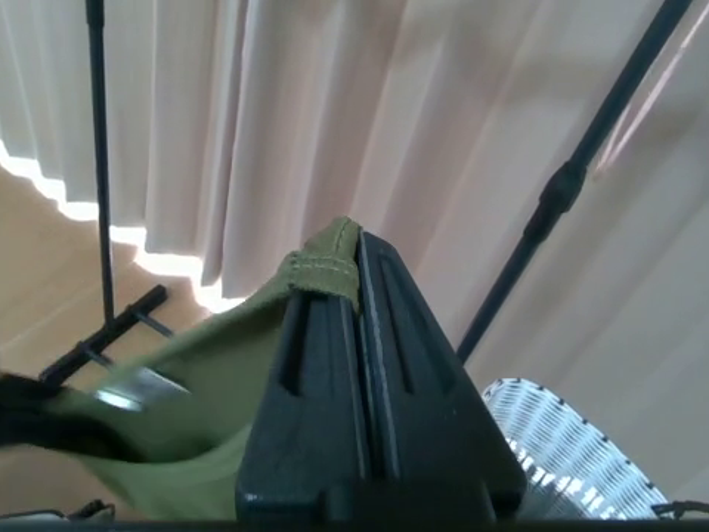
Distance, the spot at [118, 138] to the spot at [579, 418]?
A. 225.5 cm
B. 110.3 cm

B

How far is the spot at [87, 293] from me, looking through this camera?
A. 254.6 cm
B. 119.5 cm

B

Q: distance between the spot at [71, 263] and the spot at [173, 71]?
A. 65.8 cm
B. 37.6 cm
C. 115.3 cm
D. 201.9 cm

A

